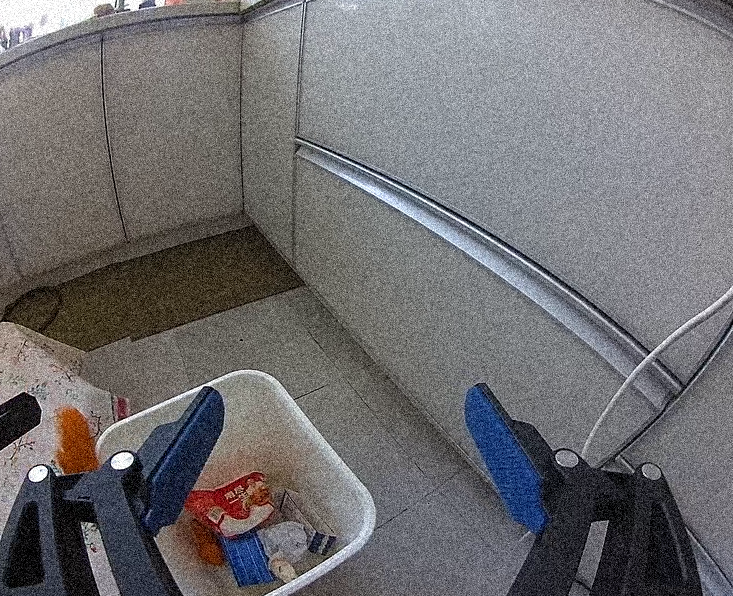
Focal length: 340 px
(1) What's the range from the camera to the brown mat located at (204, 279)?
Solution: Approx. 86.5 cm
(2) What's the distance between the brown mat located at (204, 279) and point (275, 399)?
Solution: Approx. 65.7 cm
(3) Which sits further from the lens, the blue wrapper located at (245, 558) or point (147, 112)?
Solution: Point (147, 112)
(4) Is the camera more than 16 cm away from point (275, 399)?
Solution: Yes
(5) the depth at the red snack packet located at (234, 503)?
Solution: Approx. 37.9 cm
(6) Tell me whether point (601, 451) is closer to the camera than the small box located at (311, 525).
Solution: Yes
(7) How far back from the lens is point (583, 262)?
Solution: Approx. 26.0 cm
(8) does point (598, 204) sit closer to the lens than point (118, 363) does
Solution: Yes
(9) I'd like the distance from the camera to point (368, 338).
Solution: Approx. 62.1 cm
